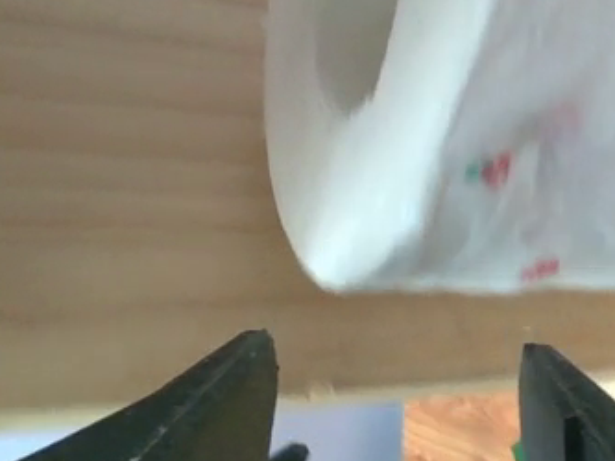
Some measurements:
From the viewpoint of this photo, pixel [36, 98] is 20.5 cm away.
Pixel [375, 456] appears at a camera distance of 91.2 cm.
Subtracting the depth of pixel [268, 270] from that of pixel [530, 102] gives -8.4 cm.
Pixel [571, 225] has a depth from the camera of 13.4 cm.
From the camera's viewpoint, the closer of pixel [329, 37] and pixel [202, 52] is pixel [329, 37].
